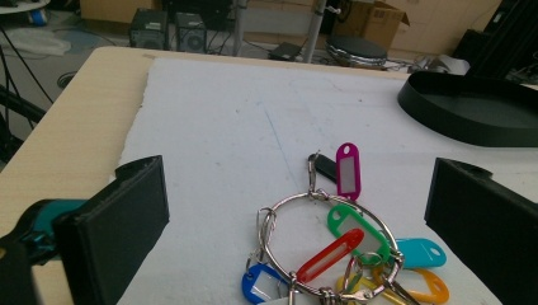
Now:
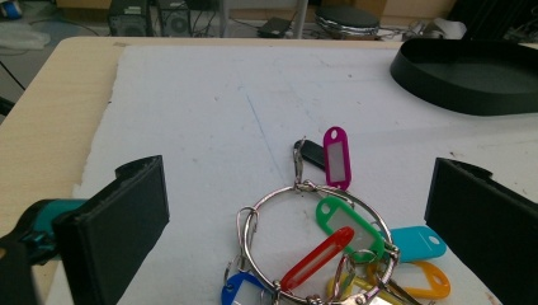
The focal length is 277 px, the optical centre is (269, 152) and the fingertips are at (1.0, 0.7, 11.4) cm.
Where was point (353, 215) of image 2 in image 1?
[362, 222]
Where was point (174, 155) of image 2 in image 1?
[199, 158]
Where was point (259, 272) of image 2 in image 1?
[277, 264]
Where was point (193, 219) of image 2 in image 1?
[216, 215]
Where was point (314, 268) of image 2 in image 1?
[325, 265]
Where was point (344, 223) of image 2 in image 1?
[355, 226]
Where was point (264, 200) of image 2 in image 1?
[281, 203]
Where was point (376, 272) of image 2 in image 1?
[382, 273]
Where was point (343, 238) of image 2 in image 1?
[353, 239]
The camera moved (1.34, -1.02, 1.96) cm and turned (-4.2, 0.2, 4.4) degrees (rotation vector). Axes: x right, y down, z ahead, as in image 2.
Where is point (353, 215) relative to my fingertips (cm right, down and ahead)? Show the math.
Match in image 1: (362, 222)
Lens distortion: small
With the camera's turn undone = (362, 222) rotated by (4.2, -0.2, -4.4) degrees = (364, 194)
Parallax in y = 194 − 215 = -21 px
Pixels from centre = 194 − 152 = 42 px
Depth = (focal length × move down − pixels from centre × move ahead) / parallax = (277 × (-1.02) − 42 × 1.96) / (-21) = (-282.54 − 82.32) / (-21) = -364.86 / (-21) = 17.4 cm
Right of the camera = (x − centre x) × depth / focal length = (353 − 269) × 17.4 / 277 = 5.3 cm
Down from the camera = (y − centre y) × depth / focal length = (215 − 152) × 17.4 / 277 = 4.0 cm
Offset = (right, down, depth) − fingertips = (5.3, 4.0, 17.4) − (1.0, 0.7, 11.4) = (4.3, 3.3, 6.0) cm
Between the fingers? no
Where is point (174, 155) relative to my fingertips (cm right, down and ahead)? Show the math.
Match in image 1: (199, 158)
Lens distortion: small
With the camera's turn undone = (199, 158) rotated by (4.2, -0.2, -4.4) degrees = (198, 143)
Parallax in x = 198 − 174 = 24 px
Pixels from centre = 198 − 269 = -71 px
Depth = (focal length × move right − pixels from centre × move ahead) / parallax = (277 × 1.34 − (-71) × 1.96) / 24 = (371.18 − (-139.16)) / 24 = 510.34 / 24 = 21.3 cm
Right of the camera = (x − centre x) × depth / focal length = (174 − 269) × 21.3 / 277 = -7.3 cm
Down from the camera = (y − centre y) × depth / focal length = (155 − 152) × 21.3 / 277 = 0.2 cm
Offset = (right, down, depth) − fingertips = (-7.3, 0.2, 21.3) − (1.0, 0.7, 11.4) = (-8.3, -0.5, 9.9) cm
Between the fingers? no
